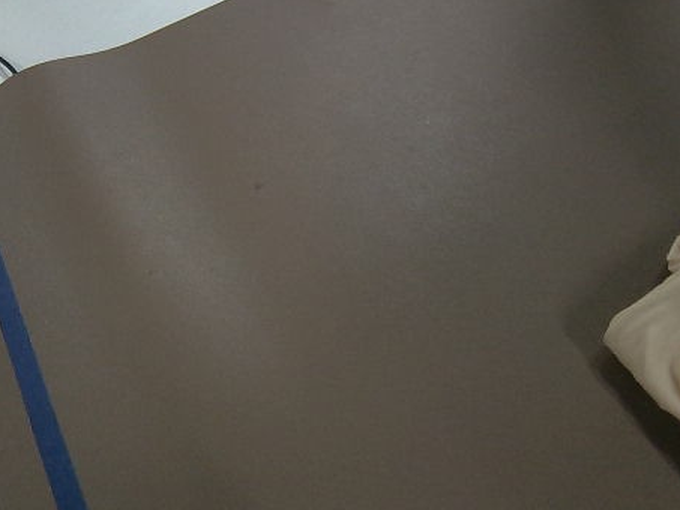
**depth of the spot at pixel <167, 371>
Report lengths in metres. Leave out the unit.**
0.275

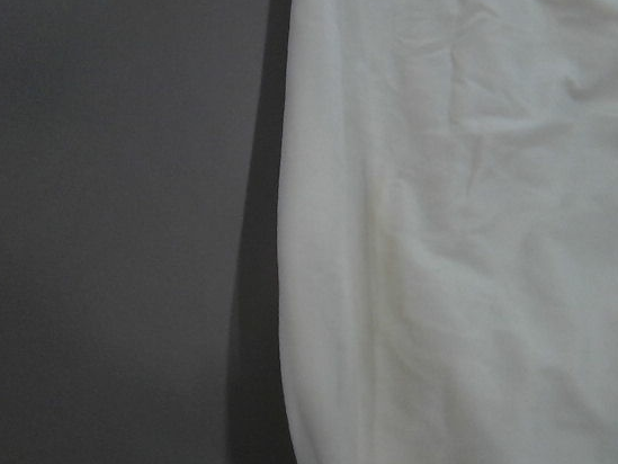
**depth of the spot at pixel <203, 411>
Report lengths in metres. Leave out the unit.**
0.174

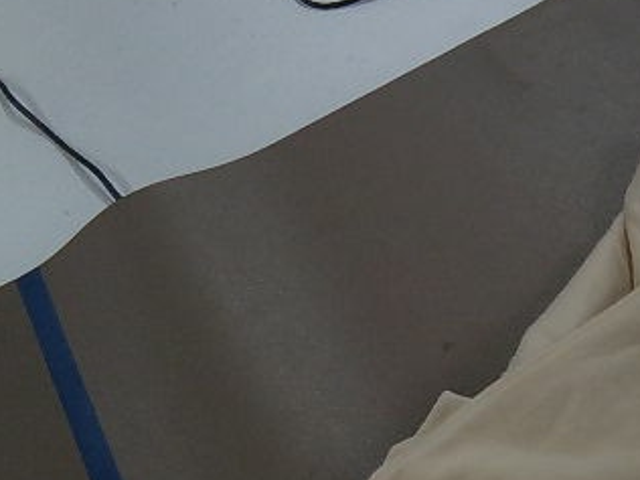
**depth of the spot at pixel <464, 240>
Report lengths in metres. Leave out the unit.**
0.336

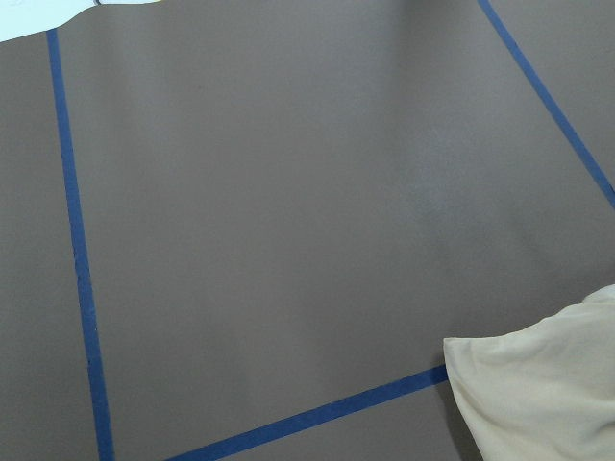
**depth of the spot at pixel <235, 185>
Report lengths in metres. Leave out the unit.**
0.356

